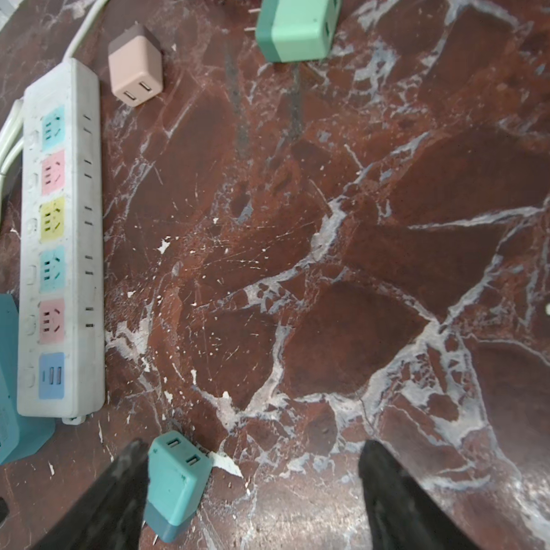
### Please report the left/right offset of the white power strip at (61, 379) from the gripper. Reply in plain English.
Estimate: 15 centimetres left.

### In the gripper's frame, where vertically is the teal plug at (296, 24) compared with the gripper's line of pointing? Reply in plain English.
13 centimetres up.

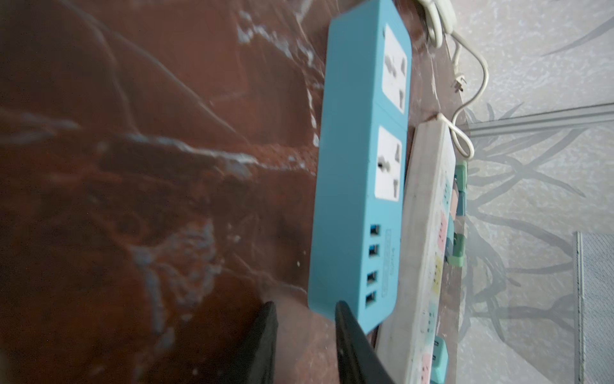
### Please report the left/right offset of the white power strip at (406, 333) from the gripper. Reply in plain English.
Estimate: 8 centimetres right.

### In the gripper's frame, where vertically is the white power strip at (406, 333) compared with the gripper's line of pointing? Reply in plain English.
8 centimetres down.

